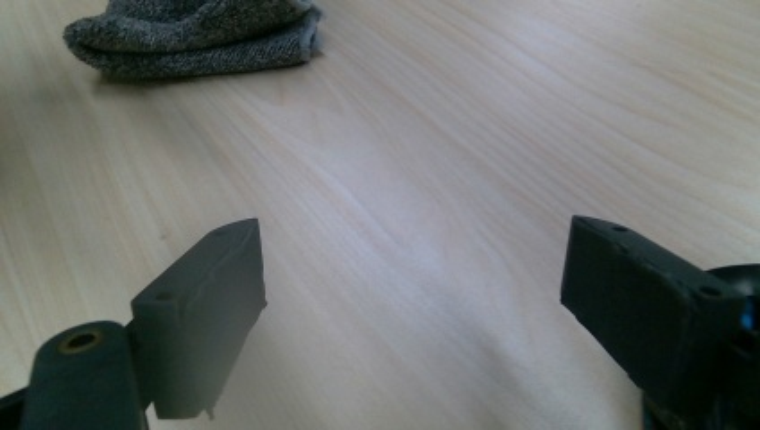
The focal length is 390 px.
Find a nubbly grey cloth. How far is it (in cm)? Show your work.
Pixel: (155, 38)
Endpoints: (65, 39), (314, 39)
Apparent span = 314 - 65 = 249 px
True span ≈ 14.7 cm
Depth = focal length · true span / apparent span = 390 · 14.7 / 249 = 23.0 cm
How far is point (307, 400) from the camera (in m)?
0.142
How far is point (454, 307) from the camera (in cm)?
15.5
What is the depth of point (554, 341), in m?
0.145
